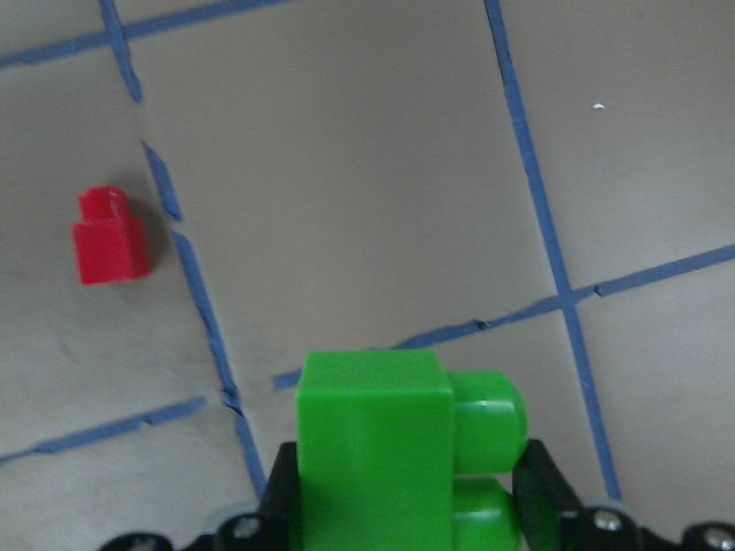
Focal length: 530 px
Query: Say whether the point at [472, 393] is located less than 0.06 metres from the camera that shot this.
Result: no
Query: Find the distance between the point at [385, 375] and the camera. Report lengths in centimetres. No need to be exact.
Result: 14 centimetres
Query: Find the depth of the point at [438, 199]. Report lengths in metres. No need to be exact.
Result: 0.36 metres
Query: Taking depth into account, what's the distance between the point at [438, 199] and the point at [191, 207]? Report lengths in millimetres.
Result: 162 millimetres
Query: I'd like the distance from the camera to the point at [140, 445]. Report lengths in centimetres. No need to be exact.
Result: 36 centimetres
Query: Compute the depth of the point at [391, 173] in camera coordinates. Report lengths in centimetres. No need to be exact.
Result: 35 centimetres
